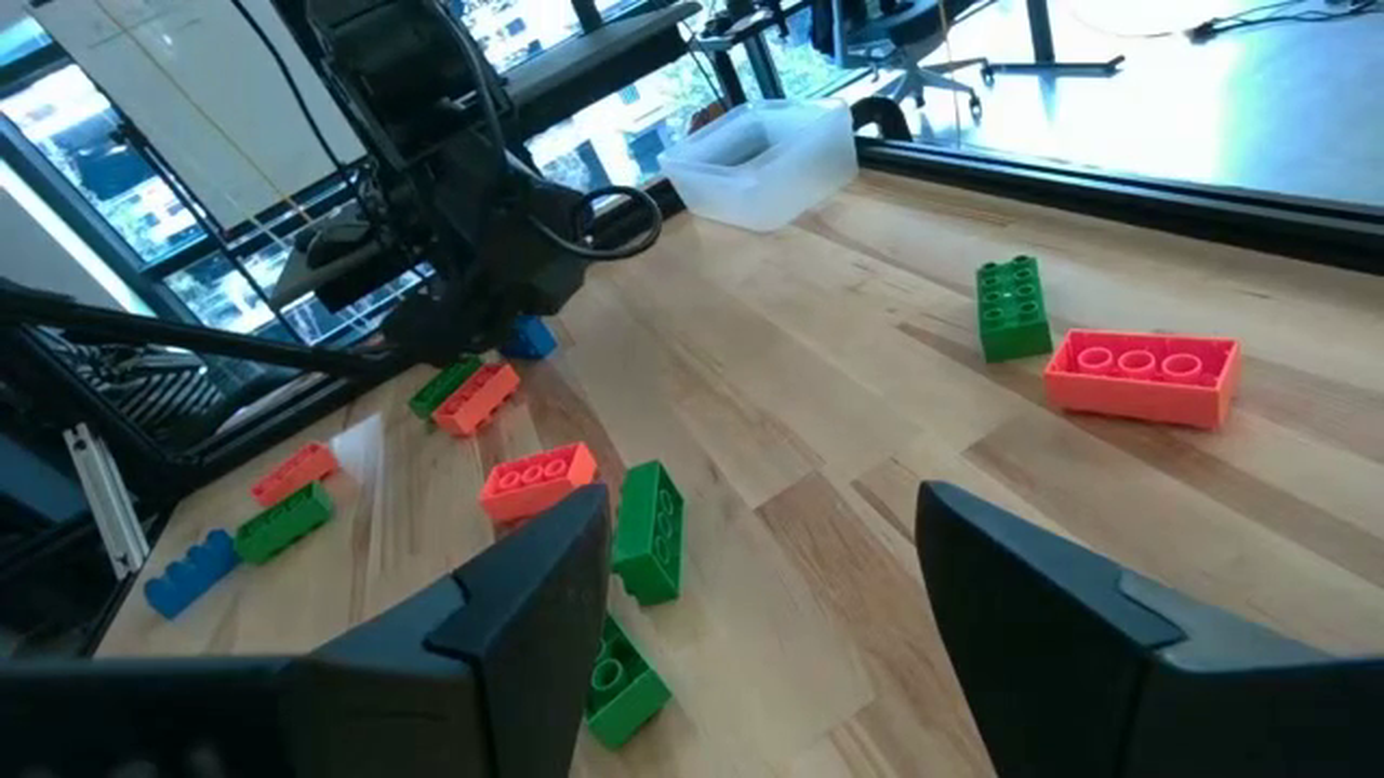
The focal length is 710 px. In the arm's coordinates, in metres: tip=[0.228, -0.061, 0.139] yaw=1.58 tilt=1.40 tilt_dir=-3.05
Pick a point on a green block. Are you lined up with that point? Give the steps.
Green block: pixel (1017, 336)
Going straight down, the gripper lands: below the picture
Offset right in the picture ≈ 0.097 m
Offset up in the picture ≈ 0.228 m
Picture right, in the arm's axes = (cos(yaw), sin(yaw)) = (cos(1.58), sin(1.58)) = (-0.009, 1.000)
Picture up, in the arm's axes = (-sin(yaw), cos(yaw)) = (-1.000, -0.009)
Move = offset right × picture right + offset up × picture up = 0.097 × (-0.009, 1.000) + 0.228 × (-1.000, -0.009) = (-0.229, 0.095) m
Goal = tip + move = (0.228, -0.061) + (-0.229, 0.095) = (-0.001, 0.034) m
Distance to move = √((-0.229)² + 0.095²) = 0.248 m
Lined up (within 0.02 m)? 0.248 ≥ 0.02, so no
